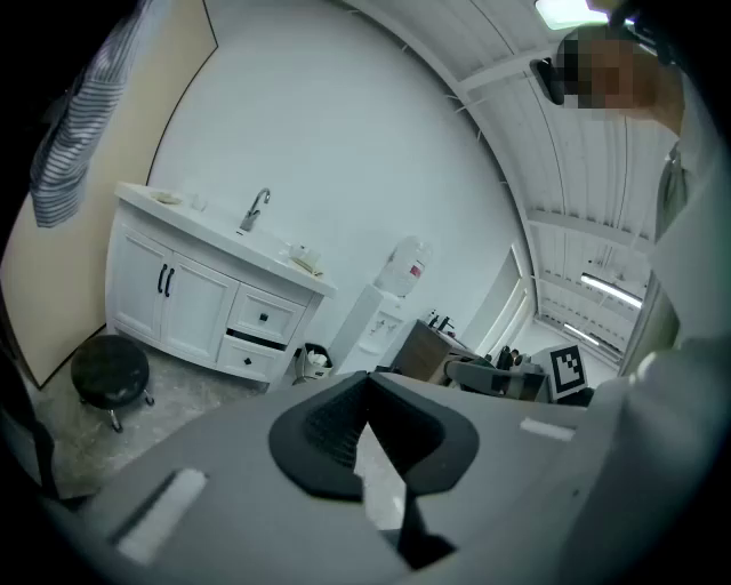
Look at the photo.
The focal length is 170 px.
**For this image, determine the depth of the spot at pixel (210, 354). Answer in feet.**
1.9 feet

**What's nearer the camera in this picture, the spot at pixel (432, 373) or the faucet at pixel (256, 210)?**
the faucet at pixel (256, 210)

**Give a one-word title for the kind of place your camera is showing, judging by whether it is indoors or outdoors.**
Indoors

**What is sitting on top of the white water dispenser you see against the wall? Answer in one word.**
Bottle

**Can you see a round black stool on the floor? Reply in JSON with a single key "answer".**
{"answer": "yes"}

